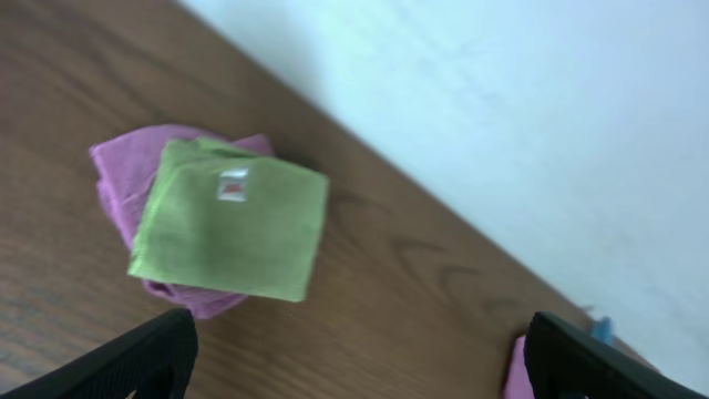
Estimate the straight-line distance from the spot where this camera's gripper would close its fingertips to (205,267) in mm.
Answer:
228

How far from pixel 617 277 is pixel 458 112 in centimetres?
46.1

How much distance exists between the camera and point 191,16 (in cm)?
38.9

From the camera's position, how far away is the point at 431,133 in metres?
0.48

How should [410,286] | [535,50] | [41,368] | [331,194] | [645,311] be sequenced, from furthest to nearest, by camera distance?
[645,311]
[410,286]
[331,194]
[535,50]
[41,368]

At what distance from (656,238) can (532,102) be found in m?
0.33

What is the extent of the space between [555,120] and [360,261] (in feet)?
0.93

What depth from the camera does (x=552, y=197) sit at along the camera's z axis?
1.703 ft

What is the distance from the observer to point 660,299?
2.157 feet

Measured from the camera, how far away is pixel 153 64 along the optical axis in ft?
1.16

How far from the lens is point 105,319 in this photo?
282 millimetres

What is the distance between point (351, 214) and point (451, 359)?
9.59 inches

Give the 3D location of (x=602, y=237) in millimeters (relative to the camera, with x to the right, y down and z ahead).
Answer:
(385, 59, 560)

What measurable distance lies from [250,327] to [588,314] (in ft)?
2.38

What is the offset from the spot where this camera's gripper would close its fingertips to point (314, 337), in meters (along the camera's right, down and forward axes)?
(-0.045, 0.112, 0.285)

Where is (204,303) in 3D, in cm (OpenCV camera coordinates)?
(-12.8, 8.6, 30.0)

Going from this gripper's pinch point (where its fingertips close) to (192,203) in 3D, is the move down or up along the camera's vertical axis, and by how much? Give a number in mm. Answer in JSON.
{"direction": "up", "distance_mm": 31}

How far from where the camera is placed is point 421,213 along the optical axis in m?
0.52

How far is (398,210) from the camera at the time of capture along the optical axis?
498mm

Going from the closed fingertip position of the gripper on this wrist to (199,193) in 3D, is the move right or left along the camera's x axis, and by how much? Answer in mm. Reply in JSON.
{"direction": "left", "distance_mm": 123}

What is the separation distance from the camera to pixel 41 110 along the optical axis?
291 mm

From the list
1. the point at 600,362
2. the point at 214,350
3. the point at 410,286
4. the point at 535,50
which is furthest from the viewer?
the point at 410,286

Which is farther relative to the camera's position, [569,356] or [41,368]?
[41,368]

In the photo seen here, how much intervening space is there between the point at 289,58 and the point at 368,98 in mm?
107

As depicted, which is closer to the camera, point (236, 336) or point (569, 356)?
point (569, 356)

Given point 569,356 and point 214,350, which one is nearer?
point 569,356

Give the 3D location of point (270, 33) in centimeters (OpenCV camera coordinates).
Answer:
(-10.0, -19.3, 41.5)
